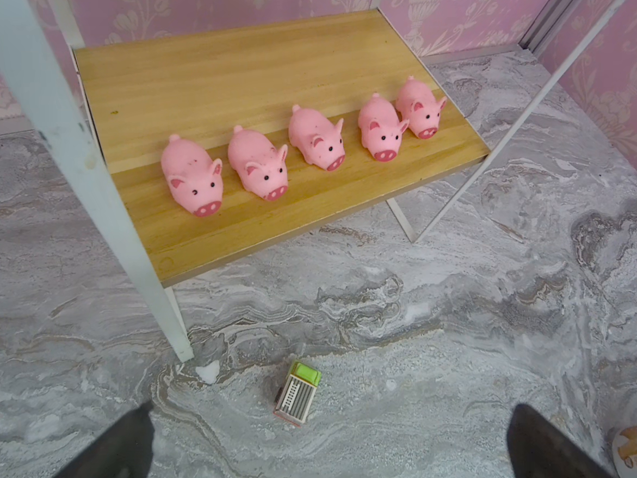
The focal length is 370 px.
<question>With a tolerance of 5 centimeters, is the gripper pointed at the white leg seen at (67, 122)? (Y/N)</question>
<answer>N</answer>
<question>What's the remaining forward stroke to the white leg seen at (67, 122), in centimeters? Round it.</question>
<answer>4 centimeters along the approach axis.</answer>
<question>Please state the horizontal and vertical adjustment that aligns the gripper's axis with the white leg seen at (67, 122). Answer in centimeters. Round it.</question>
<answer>It's 7 centimeters to the left and 6 centimeters up.</answer>
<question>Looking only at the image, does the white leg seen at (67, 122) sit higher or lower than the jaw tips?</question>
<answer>In the image, the white leg seen at (67, 122) appears higher than the jaw tips.</answer>
